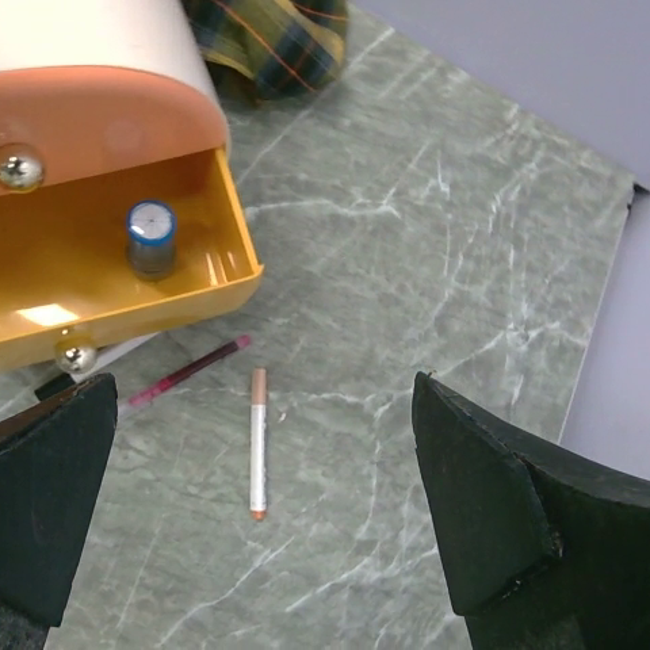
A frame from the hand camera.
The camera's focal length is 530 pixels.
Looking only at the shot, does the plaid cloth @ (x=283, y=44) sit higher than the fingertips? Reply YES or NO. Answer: YES.
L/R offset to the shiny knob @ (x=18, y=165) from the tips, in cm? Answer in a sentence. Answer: The horizontal offset in the image from the tool tip to the shiny knob @ (x=18, y=165) is 11.4 cm to the left.
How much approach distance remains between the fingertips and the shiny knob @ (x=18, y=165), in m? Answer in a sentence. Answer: The approach-axis offset between the TCP and the shiny knob @ (x=18, y=165) is 0.124 m.
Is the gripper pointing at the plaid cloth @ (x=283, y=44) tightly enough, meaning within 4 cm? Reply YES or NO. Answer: NO
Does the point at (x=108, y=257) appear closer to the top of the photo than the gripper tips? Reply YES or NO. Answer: YES.
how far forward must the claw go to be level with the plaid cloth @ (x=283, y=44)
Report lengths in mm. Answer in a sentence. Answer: In the gripper's forward direction, the gap from the tips to the plaid cloth @ (x=283, y=44) measures 390 mm.
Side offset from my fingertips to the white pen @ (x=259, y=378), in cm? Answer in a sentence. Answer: I need to move sideways to line up with the white pen @ (x=259, y=378), and the move is 1.4 cm to the left.
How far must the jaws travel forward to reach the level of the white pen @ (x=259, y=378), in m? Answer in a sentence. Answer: The fingertips would come level with the white pen @ (x=259, y=378) after a forward move of 0.174 m.
